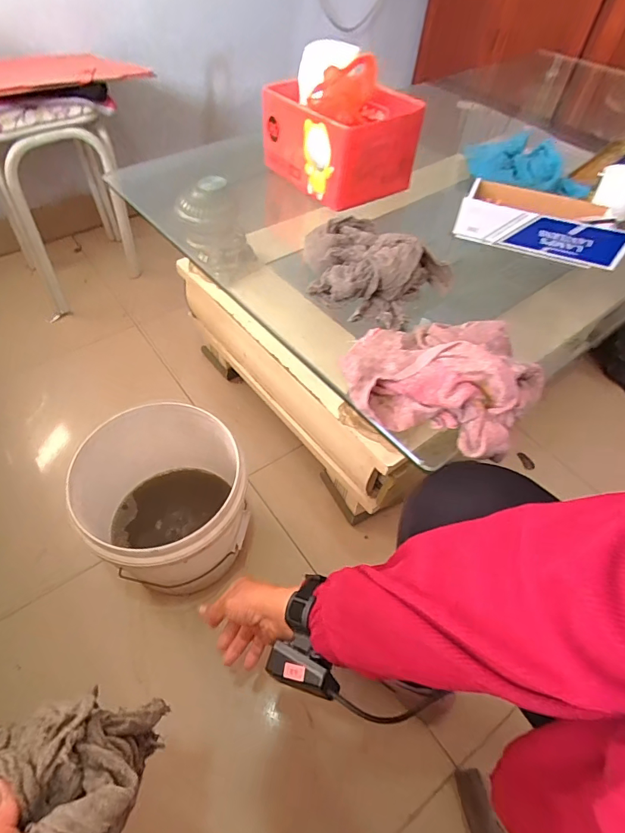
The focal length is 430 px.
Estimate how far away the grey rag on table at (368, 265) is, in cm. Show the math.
Endpoints: (309, 268), (449, 269)
True size ≈ 18.9 cm
Size in the image = √((449 − 309)² + (269 − 268)²) = 140 px
Distance from the camera = focal length × true size / size in the image = 430 × 18.9 / 140 = 58.0 cm
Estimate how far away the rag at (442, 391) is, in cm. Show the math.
Endpoints: (346, 383), (543, 383)
True size ≈ 21.4 cm
Size in the image = 543 − 346 = 197 px
Distance from the camera = focal length × true size / size in the image = 430 × 21.4 / 197 = 46.7 cm
